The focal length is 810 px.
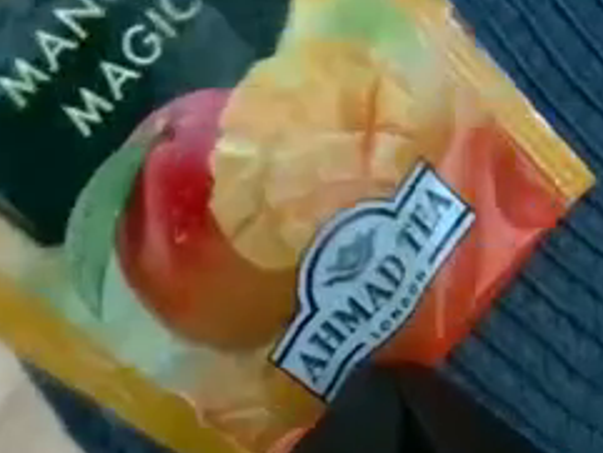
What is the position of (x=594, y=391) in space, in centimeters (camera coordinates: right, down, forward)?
(3.7, 2.1, 9.9)

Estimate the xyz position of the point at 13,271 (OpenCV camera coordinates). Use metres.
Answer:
(-0.034, 0.005, 0.097)

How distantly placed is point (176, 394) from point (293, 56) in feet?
0.141

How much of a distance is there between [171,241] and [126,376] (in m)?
0.017

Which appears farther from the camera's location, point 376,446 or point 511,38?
point 511,38

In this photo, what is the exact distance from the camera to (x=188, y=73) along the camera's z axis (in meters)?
0.098

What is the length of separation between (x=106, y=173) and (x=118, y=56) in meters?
0.014

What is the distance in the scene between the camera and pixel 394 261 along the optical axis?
9.8 cm

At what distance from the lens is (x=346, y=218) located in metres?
0.098

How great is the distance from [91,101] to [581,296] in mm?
64

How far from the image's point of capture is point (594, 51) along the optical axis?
0.341 ft

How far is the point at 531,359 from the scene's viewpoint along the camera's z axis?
98 millimetres

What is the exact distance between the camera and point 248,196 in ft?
0.319

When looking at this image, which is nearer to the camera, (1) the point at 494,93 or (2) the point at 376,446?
(2) the point at 376,446

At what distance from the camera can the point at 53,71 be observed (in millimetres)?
98

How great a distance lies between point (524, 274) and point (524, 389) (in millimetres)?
14

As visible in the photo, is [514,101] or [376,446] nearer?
[376,446]

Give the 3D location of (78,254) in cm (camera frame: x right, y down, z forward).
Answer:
(-2.6, 0.3, 9.7)

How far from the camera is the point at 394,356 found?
9.7 centimetres

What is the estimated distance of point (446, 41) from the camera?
101 mm
